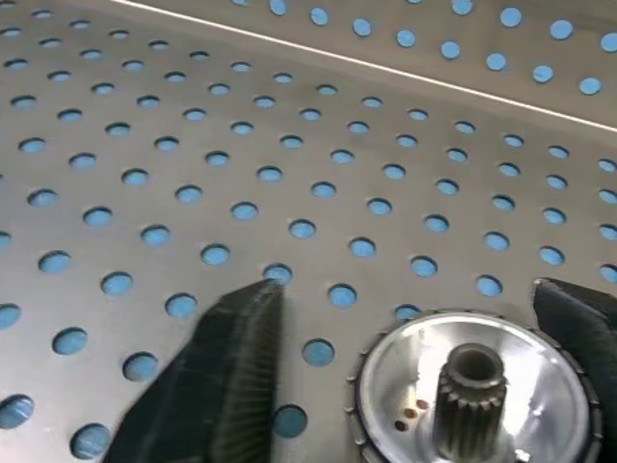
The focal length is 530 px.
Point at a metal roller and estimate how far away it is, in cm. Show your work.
Position in the image: (473, 408)
Opposite edges: (353, 436), (598, 436)
Size in the image = 598 − 353 = 245 px
Real size ≈ 3.3 cm
Depth = focal length × real size ÷ size in the image = 530 × 3.3 ÷ 245 = 7.1 cm
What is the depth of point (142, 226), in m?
0.126
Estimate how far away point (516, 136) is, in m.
0.167
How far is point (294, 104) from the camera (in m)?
0.166
